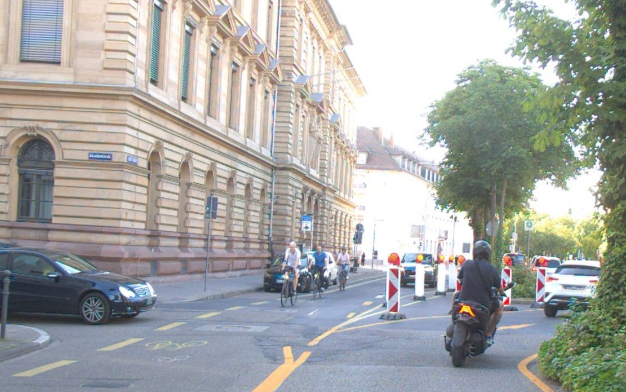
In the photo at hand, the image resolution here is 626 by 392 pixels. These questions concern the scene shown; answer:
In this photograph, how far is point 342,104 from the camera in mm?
78835

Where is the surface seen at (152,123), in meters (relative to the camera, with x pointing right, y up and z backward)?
(-5.18, 2.24, -30.07)

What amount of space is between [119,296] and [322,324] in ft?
13.7

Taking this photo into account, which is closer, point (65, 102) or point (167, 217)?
point (65, 102)

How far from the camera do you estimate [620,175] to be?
1083 cm

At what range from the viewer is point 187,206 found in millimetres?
34724

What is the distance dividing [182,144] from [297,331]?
17457 millimetres

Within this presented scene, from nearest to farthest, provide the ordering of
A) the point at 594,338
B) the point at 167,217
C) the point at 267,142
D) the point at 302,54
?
the point at 594,338 < the point at 167,217 < the point at 267,142 < the point at 302,54

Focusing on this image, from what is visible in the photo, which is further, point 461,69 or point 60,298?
point 461,69

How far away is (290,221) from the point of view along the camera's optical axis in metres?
49.9

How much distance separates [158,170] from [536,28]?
74.1 feet

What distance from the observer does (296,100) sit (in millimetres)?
50715

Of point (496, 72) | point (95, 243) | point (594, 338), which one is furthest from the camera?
point (496, 72)

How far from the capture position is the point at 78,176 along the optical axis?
2785 centimetres

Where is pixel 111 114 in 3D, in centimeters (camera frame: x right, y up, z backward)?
(-605, 231, -2791)

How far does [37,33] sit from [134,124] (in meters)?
3.95

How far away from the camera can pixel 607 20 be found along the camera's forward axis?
35.8 ft

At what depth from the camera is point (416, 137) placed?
51744 mm

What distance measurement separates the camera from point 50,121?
28.1 meters

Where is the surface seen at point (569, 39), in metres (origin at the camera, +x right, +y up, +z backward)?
(2.89, 1.68, -10.20)

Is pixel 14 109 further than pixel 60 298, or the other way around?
pixel 14 109

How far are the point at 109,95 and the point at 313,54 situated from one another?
103 feet

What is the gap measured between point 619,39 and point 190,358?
7135mm
